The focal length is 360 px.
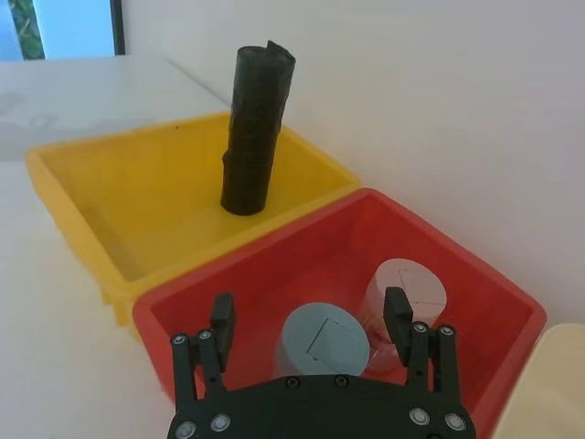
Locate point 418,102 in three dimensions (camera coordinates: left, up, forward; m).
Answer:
(-0.121, 0.114, 0.350)

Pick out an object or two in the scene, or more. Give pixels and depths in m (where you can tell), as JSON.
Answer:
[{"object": "clear cylinder", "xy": [407, 283]}, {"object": "grey-capped cylinder", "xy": [322, 340], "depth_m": 0.191}]

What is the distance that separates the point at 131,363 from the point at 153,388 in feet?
0.080

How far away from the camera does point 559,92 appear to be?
0.270 m

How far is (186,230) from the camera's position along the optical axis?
34.9cm

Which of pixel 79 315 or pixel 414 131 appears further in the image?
pixel 414 131

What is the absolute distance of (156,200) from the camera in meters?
0.372

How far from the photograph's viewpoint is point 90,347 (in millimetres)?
251

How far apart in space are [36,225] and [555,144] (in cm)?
44.7

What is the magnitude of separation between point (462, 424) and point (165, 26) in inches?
27.30

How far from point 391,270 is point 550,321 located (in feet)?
0.682

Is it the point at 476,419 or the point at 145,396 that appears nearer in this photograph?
the point at 476,419

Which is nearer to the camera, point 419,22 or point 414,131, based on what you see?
point 419,22

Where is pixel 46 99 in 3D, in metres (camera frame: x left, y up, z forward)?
(0.343, 0.166, 0.491)

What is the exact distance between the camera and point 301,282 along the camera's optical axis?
32.2cm

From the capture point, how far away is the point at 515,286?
27.3cm

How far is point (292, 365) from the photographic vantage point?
0.182m

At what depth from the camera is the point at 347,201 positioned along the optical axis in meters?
0.316
